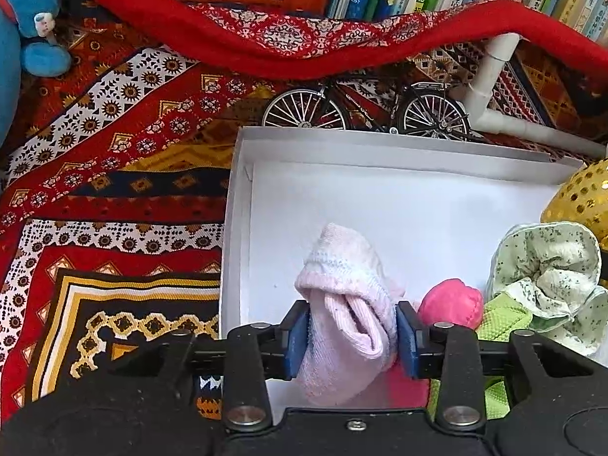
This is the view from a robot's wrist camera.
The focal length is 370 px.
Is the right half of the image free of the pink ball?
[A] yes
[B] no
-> [B]
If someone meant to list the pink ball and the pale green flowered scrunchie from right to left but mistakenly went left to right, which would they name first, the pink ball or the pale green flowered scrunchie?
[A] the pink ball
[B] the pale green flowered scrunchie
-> [A]
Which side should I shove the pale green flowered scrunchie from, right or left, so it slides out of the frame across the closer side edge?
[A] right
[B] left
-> [B]
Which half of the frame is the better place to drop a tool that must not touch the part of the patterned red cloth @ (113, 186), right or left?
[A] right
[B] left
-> [A]
